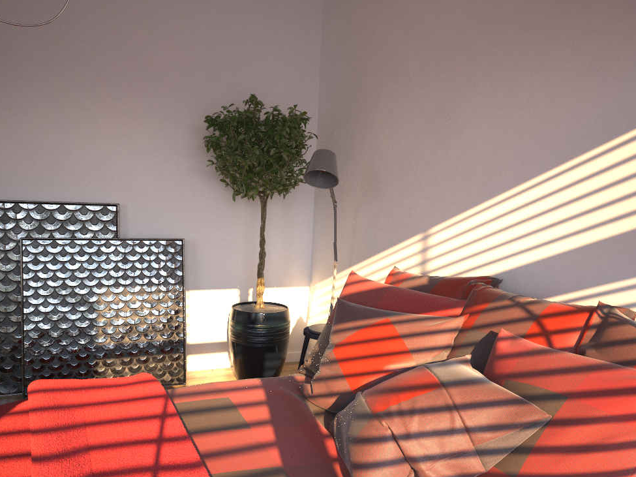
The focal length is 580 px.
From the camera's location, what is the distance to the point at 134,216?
13.3ft

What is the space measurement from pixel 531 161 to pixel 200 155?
2.43 meters

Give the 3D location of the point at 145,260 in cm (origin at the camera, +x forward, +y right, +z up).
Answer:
(392, -118, -15)

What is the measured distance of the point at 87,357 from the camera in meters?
3.74

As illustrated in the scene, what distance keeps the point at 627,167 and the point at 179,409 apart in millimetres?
1892

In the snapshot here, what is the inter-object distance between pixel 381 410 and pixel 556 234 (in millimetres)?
1210

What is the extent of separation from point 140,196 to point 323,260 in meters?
1.43

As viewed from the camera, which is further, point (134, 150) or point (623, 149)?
point (134, 150)

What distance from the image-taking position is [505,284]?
2.72 meters

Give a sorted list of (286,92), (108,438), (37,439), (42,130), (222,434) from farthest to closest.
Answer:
(286,92) → (42,130) → (222,434) → (108,438) → (37,439)

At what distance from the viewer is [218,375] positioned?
4228 mm

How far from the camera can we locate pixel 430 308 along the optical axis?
253 cm

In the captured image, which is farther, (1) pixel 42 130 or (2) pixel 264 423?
(1) pixel 42 130

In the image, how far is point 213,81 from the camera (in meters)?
4.20

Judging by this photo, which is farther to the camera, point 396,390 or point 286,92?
point 286,92

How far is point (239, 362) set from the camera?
3995mm

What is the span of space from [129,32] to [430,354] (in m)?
3.01

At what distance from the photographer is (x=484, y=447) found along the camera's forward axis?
1.63 metres

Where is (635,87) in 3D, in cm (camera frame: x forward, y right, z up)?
(215, 116, 55)

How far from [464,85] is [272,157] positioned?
1.36 metres

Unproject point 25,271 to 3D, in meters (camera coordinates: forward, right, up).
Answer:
(3.61, -1.83, -0.21)

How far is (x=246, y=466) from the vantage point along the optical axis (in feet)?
5.71

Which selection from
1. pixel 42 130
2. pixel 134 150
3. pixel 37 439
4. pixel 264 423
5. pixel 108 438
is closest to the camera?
pixel 37 439
